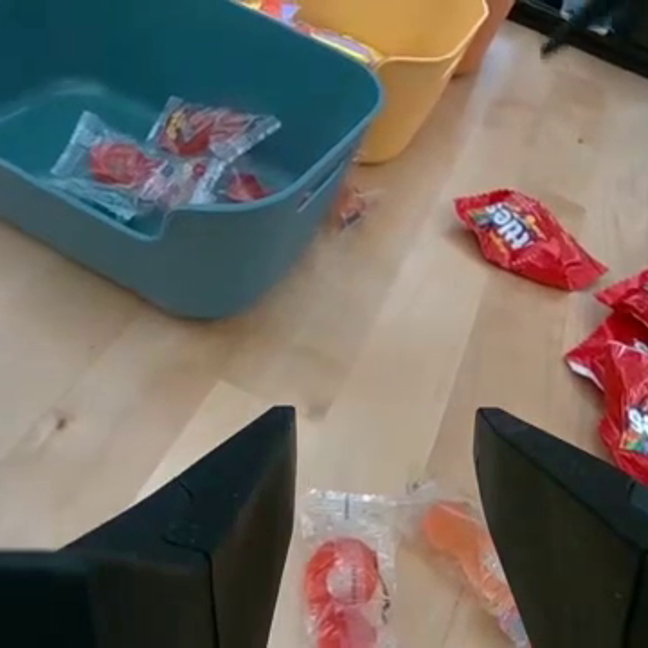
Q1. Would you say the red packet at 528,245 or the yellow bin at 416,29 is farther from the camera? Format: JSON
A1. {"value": "yellow bin"}

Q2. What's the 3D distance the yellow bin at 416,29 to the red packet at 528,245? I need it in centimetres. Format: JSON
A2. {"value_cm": 19.0}

